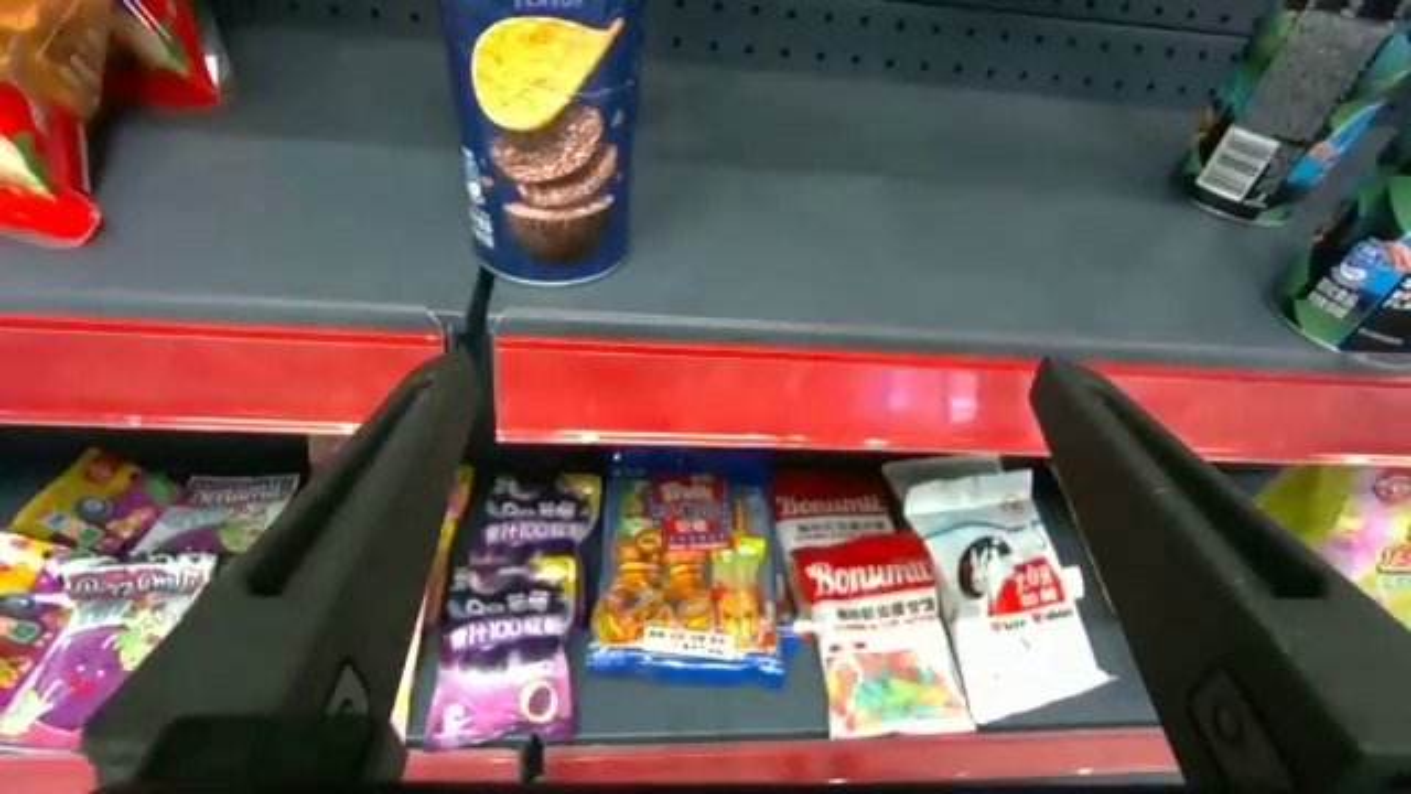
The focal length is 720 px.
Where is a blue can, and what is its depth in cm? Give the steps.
Position in the image: (543, 133)
Edges: (461, 143), (631, 143)
Size in the image = 631 - 461 = 170 px
Physical size ≈ 5.9 cm
Depth = focal length × physical size / size in the image = 720 × 5.9 / 170 = 25.0 cm
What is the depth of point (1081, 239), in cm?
36.8
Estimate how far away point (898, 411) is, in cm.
29.1
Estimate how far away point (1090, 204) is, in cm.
40.6
